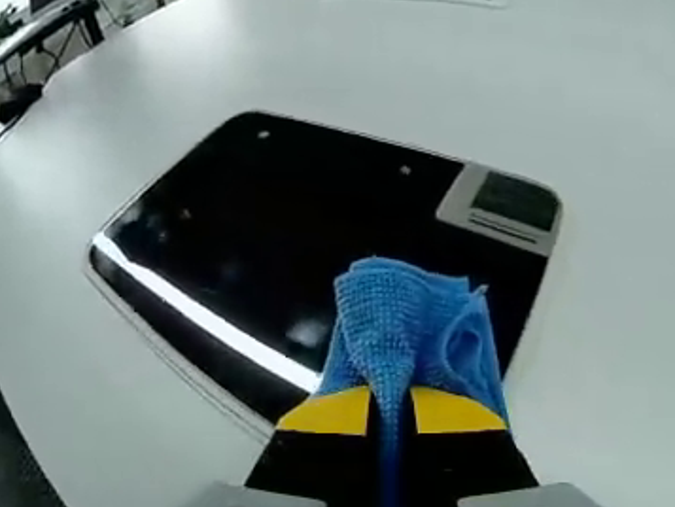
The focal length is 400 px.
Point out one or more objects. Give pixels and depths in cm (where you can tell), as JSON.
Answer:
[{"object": "mirror", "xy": [288, 226]}, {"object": "blue cloth", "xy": [403, 332], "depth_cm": 11.0}]

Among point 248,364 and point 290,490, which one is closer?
point 290,490

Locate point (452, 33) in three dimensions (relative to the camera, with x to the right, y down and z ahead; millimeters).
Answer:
(112, -216, 336)

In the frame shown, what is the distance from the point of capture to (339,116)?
0.843 ft

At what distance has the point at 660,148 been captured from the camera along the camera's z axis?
0.609 feet

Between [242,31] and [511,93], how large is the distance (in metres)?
0.365

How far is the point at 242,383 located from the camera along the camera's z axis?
0.143 meters

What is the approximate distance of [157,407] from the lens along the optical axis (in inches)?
5.72

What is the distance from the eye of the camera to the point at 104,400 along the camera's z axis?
15.0cm

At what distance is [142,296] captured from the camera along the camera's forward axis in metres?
0.180

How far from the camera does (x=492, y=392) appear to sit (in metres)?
0.115

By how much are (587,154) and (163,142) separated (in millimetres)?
298

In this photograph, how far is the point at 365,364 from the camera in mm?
106

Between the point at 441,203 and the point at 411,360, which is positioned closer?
the point at 411,360

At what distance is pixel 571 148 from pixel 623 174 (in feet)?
0.117

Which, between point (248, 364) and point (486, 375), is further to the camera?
point (248, 364)

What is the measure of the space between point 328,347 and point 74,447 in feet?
0.424

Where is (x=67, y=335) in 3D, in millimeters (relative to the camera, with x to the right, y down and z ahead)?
(-147, 48, 176)
